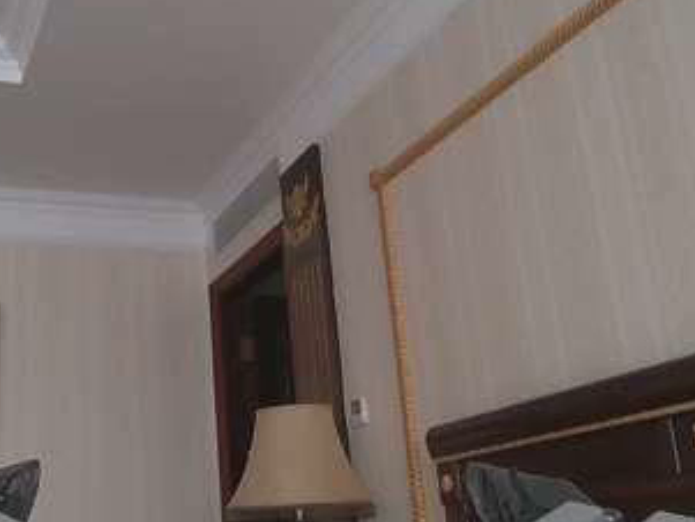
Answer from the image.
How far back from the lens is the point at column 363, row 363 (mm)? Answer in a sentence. Seen from the camera, the point at column 363, row 363 lies at a depth of 2836 millimeters.
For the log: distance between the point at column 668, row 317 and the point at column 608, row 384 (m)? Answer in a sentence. The Euclidean distance from the point at column 668, row 317 to the point at column 608, row 384 measures 0.171 meters.
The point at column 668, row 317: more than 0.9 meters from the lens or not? Yes
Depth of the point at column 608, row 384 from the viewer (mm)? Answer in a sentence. Looking through the camera, the point at column 608, row 384 is about 1854 millimeters away.
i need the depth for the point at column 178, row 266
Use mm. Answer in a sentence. From where the picture was taken, the point at column 178, row 266 is about 4142 millimeters away.
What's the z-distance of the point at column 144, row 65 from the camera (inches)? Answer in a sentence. The point at column 144, row 65 has a depth from the camera of 118.8 inches.
